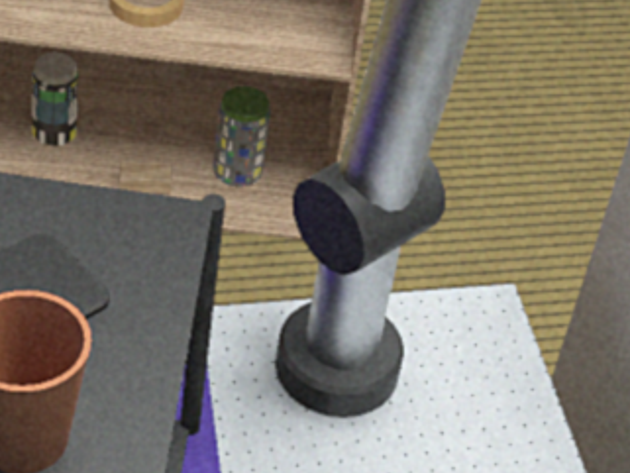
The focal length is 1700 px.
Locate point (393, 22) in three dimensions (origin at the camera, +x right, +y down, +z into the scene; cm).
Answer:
(4.8, -13.1, 104.3)

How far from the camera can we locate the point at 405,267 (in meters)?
2.55

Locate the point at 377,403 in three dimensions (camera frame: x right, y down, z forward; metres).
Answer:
(0.047, 0.126, 1.292)

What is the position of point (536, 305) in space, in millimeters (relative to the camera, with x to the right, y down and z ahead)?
(329, 102, 2528)

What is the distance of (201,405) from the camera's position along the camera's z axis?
124.4 centimetres

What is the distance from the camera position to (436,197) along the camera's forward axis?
1.19m

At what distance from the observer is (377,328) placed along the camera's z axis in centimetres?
126.2

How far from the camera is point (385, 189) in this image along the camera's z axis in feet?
3.75

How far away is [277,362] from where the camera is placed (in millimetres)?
1301

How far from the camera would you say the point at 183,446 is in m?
1.25

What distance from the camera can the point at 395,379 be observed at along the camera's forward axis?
50.95 inches

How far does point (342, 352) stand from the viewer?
1.27m
